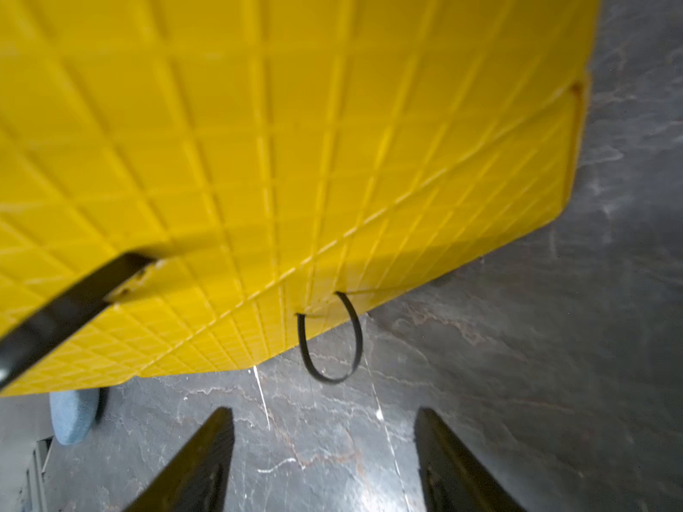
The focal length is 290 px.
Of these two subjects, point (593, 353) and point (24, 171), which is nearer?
point (24, 171)

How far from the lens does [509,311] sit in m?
0.116

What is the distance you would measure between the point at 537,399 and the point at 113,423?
383 mm

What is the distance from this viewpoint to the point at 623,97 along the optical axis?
111 millimetres

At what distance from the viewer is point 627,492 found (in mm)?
90

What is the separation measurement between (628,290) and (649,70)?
2.95 inches

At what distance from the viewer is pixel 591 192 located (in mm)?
110

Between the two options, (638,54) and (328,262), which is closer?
(328,262)

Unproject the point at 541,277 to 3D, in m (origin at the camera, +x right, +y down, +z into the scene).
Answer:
(0.076, 0.008, 0.113)

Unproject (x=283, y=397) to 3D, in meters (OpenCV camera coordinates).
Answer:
(-0.035, 0.079, 0.171)

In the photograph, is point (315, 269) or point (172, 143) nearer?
point (172, 143)

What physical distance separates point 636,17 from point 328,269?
0.147 meters

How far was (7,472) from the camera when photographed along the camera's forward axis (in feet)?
1.350

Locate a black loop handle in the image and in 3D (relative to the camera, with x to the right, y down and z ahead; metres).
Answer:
[329, 341], at (-0.007, 0.045, 0.160)

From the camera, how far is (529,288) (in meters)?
0.114

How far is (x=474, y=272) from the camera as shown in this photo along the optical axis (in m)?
0.126

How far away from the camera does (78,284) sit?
0.165 ft
